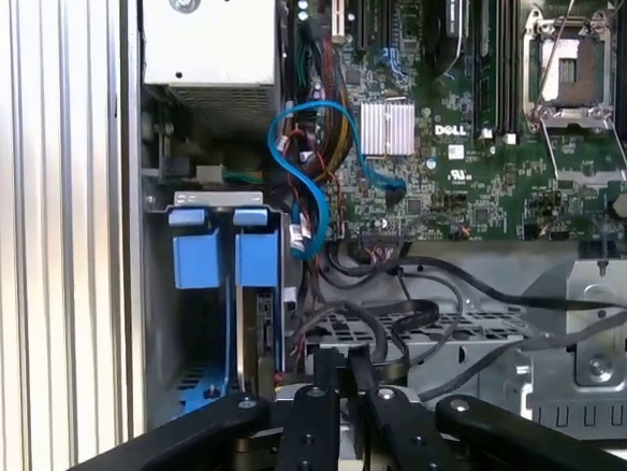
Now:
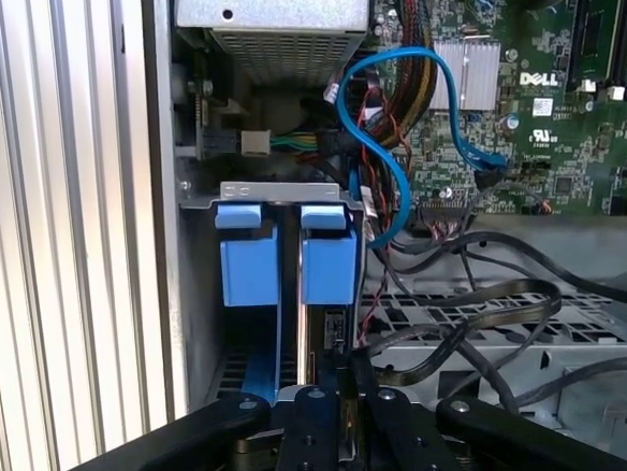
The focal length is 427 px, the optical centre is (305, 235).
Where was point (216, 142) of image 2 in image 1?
[174, 167]
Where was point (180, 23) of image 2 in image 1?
[146, 81]
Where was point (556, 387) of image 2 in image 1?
[469, 375]
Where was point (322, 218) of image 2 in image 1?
[248, 216]
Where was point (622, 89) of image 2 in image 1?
[514, 136]
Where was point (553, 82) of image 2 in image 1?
[462, 132]
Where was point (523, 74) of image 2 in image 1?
[437, 126]
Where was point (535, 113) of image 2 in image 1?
[450, 157]
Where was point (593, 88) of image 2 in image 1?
[490, 135]
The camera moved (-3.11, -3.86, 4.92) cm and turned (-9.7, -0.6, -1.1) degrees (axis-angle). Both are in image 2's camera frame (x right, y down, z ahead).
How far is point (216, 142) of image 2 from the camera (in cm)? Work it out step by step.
Same point in image 1: (174, 167)
Lens distortion: small
Without the rotation = (174, 167) rotated by (9.7, 0.6, 1.1) degrees = (175, 88)
Disparity in y = 88 − 142 = -54 px
Pixels from centre = 88 − 235 = -147 px
Depth = (focal length × move down − pixels from centre × move ahead) ÷ disparity = (427 × (-3.86) − (-147) × 4.92) ÷ (-54) = (-1648.22 − (-723.24)) ÷ (-54) = -924.98 ÷ (-54) = 17.1 cm
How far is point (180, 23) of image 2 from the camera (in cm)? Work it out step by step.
Same point in image 1: (146, 81)
Lens distortion: small
Without the rotation = (146, 81) rotated by (9.7, 0.6, 1.1) degrees = (142, -9)
Disparity in x = 142 − 180 = -38 px
Pixels from centre = 142 − 305 = -163 px
Depth = (focal length × move right − pixels from centre × move ahead) ÷ disparity = (427 × (-3.11) − (-163) × 4.92) ÷ (-38) = (-1327.97 − (-801.96)) ÷ (-38) = -526.01 ÷ (-38) = 13.8 cm
